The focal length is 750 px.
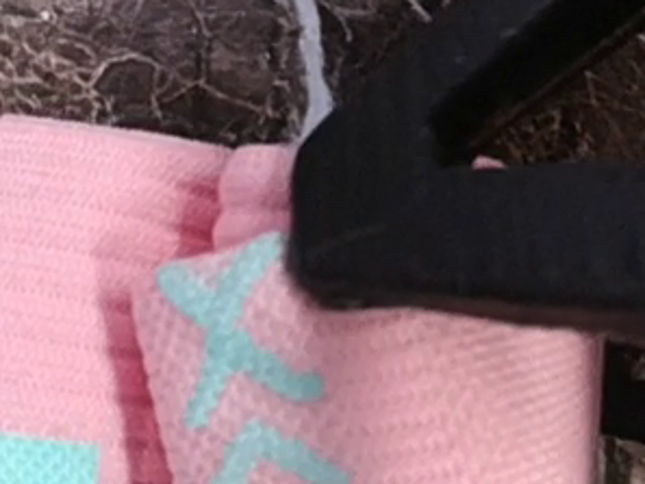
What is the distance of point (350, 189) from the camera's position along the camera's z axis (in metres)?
0.063

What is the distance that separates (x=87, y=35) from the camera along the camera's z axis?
4.48 inches

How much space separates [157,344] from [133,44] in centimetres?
6.1

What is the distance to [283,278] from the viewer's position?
65 millimetres

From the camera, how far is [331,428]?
6.2cm

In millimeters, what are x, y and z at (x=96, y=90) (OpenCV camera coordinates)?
(-36, -24, 113)

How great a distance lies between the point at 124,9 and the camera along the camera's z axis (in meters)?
0.116

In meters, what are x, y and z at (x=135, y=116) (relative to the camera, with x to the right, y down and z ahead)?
(-0.029, -0.020, 0.114)

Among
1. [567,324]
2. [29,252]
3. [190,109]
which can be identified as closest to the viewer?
[567,324]

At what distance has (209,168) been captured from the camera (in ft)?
0.279

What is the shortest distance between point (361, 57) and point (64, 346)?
73 mm

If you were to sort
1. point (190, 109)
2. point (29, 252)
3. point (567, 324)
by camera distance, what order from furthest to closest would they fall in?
point (190, 109) > point (29, 252) > point (567, 324)

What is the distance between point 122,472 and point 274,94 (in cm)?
6.7

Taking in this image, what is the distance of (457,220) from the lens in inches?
2.14

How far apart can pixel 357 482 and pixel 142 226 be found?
38mm

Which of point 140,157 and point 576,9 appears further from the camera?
point 140,157

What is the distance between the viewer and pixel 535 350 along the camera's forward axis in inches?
2.48

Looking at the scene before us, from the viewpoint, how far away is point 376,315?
6.2 cm

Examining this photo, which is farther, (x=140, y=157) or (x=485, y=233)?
(x=140, y=157)

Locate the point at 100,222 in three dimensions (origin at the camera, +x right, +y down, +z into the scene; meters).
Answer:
(-0.025, -0.002, 0.080)

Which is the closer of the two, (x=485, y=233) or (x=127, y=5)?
(x=485, y=233)
